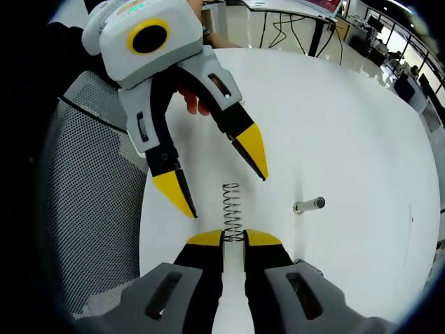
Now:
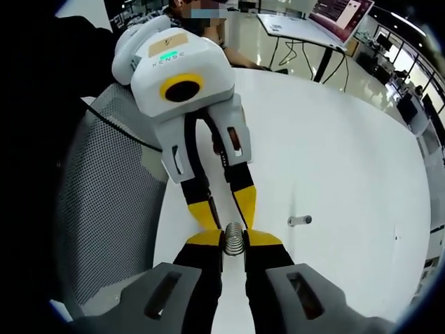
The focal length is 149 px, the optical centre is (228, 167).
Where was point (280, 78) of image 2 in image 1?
[271, 54]
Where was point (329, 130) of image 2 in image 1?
[330, 102]
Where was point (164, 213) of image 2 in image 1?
[147, 207]
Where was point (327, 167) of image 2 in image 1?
[333, 141]
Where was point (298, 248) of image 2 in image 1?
[308, 237]
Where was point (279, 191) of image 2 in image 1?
[280, 171]
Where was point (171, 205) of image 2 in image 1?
[154, 197]
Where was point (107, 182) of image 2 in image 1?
[85, 176]
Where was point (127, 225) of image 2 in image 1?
[110, 223]
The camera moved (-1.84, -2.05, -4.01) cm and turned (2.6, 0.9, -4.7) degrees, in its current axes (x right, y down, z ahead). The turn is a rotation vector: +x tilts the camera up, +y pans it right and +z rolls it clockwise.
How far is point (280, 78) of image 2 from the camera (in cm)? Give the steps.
In image 1: (271, 54)
Lens distortion: too large to triangulate
Estimated depth: about 36.3 cm
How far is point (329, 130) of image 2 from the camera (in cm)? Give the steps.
In image 1: (330, 102)
Lens distortion: too large to triangulate
Estimated depth: about 28.5 cm
